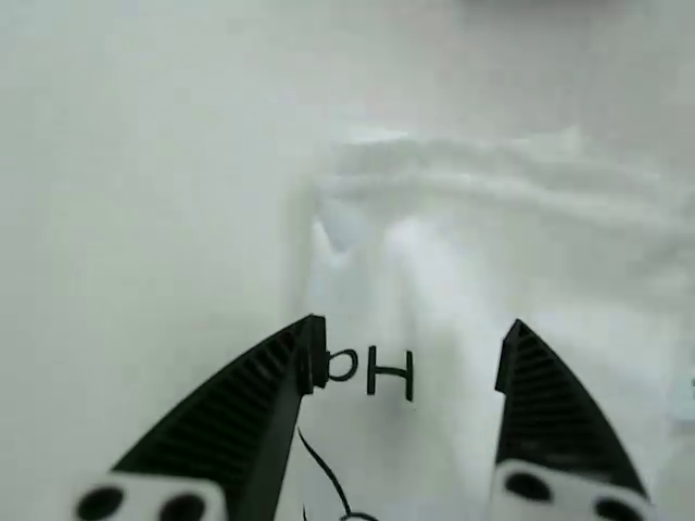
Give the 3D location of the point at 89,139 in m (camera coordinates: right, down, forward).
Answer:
(-0.124, -0.058, 0.237)

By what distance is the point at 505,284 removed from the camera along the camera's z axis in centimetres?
19.1

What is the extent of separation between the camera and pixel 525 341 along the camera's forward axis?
116 millimetres

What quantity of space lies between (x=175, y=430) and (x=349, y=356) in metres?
0.130

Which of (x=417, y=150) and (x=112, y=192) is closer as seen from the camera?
(x=417, y=150)

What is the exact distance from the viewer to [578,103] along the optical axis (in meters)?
0.173

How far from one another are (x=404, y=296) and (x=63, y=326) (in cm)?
18.2

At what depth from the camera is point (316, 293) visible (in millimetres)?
215

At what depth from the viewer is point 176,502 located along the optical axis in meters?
0.073

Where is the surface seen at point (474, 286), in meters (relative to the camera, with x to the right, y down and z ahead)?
(0.050, 0.010, 0.194)

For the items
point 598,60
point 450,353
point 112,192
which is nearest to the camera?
point 598,60

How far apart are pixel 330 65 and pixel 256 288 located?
0.100 metres

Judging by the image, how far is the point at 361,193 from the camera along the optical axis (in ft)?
0.654

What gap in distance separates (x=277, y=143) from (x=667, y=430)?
190 mm

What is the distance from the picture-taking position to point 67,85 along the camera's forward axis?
9.26 inches

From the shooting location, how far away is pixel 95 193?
0.240 metres

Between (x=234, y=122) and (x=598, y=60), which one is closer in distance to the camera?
(x=598, y=60)

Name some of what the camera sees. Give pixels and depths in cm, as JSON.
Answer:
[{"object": "white shirt", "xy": [489, 250], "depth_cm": 19.0}]
